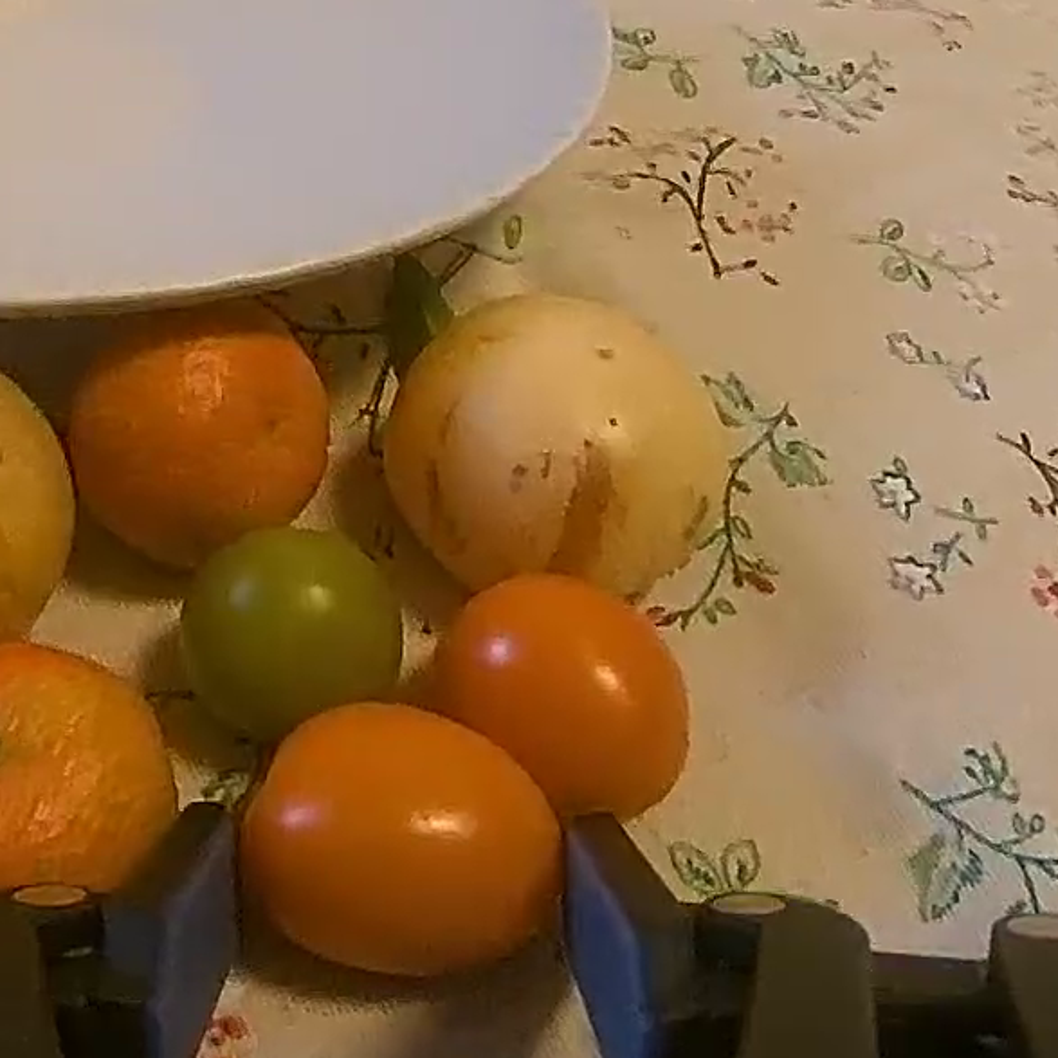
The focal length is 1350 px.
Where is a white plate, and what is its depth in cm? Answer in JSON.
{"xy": [13, 44], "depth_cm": 26.7}
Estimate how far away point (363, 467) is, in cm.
21.6
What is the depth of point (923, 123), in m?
0.314
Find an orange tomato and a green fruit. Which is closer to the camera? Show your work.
Orange tomato: pixel (395, 840), depth ≈ 14.4 cm
Green fruit: pixel (283, 620), depth ≈ 16.6 cm
Depths: 14.4 < 16.6
Closer: orange tomato
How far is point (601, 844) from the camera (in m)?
0.139
